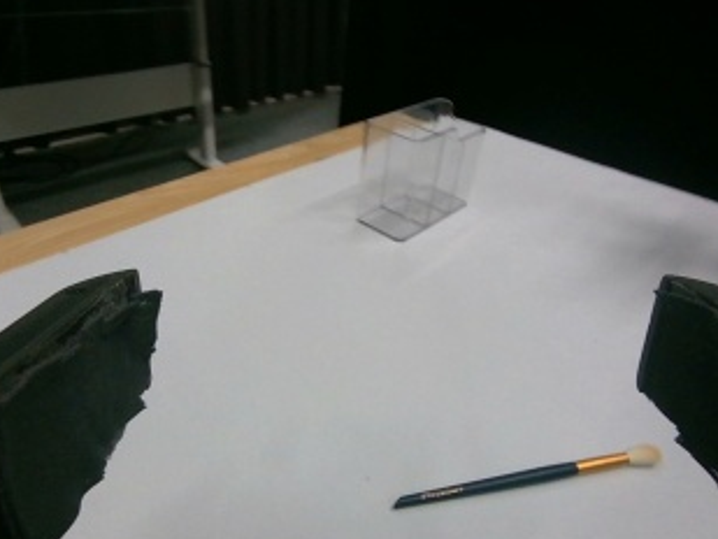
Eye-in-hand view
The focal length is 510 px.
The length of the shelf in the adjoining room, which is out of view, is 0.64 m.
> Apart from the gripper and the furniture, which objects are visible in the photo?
A makeup brush and a clear plastic organizer.
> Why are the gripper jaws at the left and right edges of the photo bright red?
The gripper jaws are not bright red; they are very dark, nearly black.
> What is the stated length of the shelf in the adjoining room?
0.64 m
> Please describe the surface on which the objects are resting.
The objects are resting on a white covering laid over a light wooden table.
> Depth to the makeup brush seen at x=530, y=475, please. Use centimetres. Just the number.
28.5
